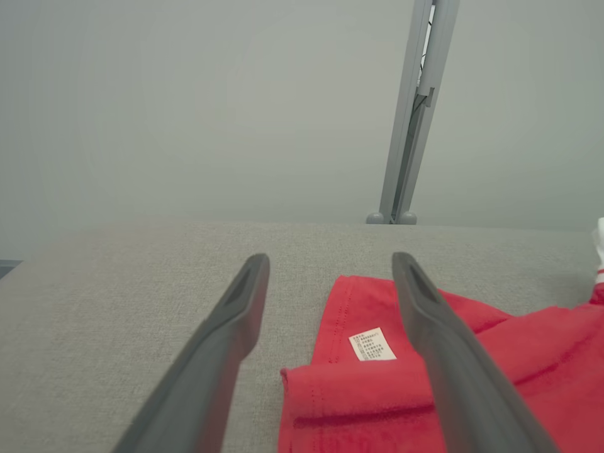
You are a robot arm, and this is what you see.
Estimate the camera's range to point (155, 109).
Point (155, 109) sits about 60.3 cm away.

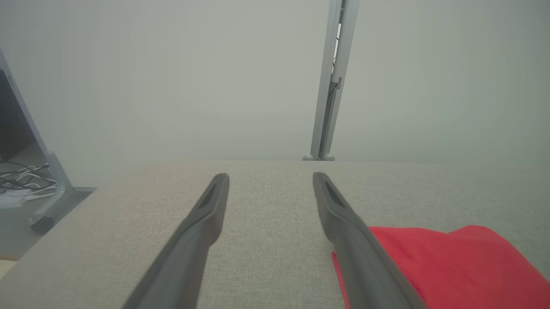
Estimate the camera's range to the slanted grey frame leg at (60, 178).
The slanted grey frame leg at (60, 178) sits about 78.0 cm away.

